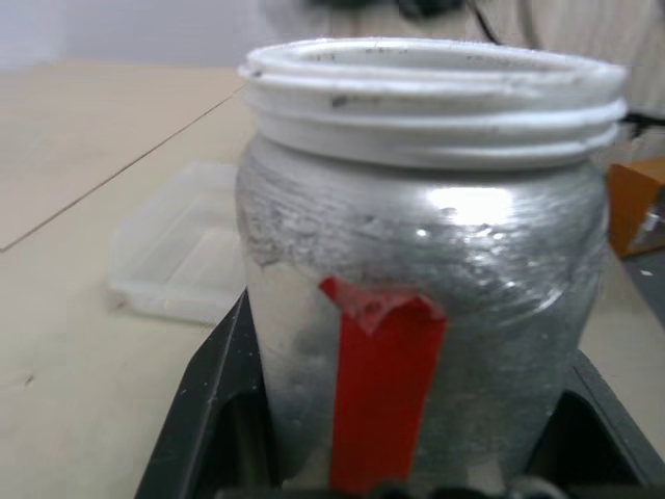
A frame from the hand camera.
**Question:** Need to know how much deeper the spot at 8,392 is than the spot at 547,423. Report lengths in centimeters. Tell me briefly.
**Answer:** Looks like 12 centimeters.

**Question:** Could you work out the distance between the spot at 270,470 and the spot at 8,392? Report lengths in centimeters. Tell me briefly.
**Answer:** 18 centimeters or so.

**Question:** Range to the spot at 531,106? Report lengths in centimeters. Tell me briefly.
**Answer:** About 5 centimeters from the camera.

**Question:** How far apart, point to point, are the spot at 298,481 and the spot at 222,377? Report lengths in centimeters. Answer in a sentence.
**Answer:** I'd say 2 centimeters.

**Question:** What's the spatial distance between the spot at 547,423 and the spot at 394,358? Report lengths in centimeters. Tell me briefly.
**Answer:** approx 3 centimeters

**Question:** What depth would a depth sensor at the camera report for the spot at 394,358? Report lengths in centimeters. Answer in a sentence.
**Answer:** The camera is 6 centimeters from the spot at 394,358.

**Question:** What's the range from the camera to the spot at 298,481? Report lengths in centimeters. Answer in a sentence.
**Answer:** I'd estimate 6 centimeters.

